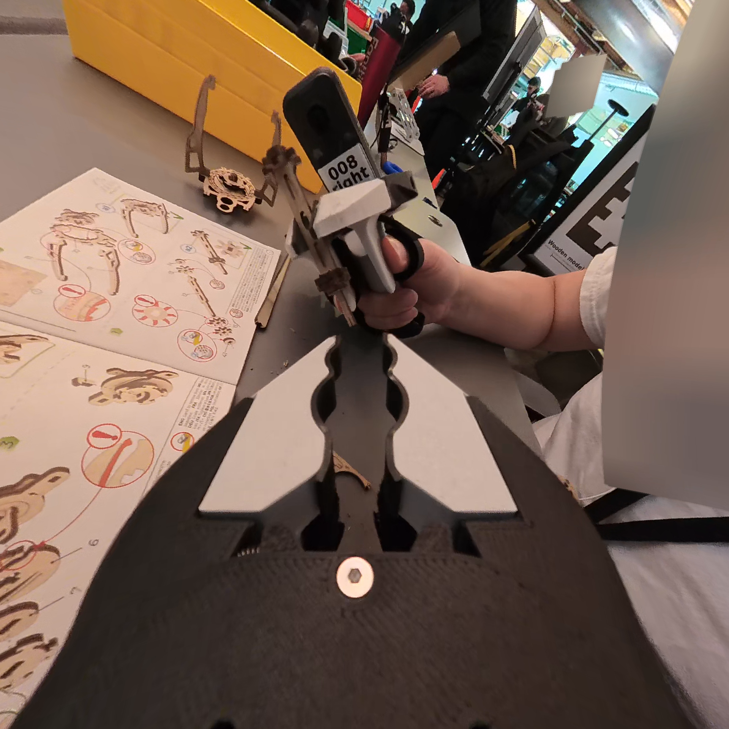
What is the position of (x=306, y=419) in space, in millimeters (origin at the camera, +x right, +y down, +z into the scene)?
(-16, 15, 86)

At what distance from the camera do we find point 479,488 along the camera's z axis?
0.068 m

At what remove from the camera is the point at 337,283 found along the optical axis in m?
0.134

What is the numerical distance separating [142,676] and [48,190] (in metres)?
0.281

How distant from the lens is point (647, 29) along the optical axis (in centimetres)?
403.7

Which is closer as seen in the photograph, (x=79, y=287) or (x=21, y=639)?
(x=21, y=639)

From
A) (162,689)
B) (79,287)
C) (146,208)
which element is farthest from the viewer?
(146,208)

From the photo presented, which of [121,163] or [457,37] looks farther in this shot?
[457,37]

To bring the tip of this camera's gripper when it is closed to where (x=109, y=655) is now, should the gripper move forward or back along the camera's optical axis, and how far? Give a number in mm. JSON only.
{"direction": "back", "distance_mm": 110}

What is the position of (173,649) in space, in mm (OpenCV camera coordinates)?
(-27, 40, 43)

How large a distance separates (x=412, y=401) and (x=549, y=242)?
77.7 centimetres

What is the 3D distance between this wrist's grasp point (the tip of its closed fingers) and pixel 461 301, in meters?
0.185

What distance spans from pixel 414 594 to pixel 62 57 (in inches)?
20.22

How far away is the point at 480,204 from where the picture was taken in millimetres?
1390

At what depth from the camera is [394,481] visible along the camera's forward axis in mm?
71

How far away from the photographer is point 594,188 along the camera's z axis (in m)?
0.627

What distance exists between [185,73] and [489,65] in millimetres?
1630

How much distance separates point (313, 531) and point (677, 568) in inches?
10.74

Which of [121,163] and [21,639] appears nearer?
[21,639]

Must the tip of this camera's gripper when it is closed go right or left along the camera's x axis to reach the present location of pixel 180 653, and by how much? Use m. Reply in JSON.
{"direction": "left", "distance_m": 0.025}

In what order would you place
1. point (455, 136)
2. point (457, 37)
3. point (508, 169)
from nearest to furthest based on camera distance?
point (457, 37) < point (508, 169) < point (455, 136)

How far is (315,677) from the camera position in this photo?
1.59 inches

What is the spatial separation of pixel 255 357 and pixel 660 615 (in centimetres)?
33.9

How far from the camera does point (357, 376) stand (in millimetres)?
235

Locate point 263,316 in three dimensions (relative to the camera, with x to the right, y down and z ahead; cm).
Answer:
(-7.2, -3.4, 21.8)

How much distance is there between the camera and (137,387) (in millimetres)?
140

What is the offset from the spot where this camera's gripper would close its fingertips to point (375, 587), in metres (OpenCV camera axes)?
(0.002, 0.050, -0.103)
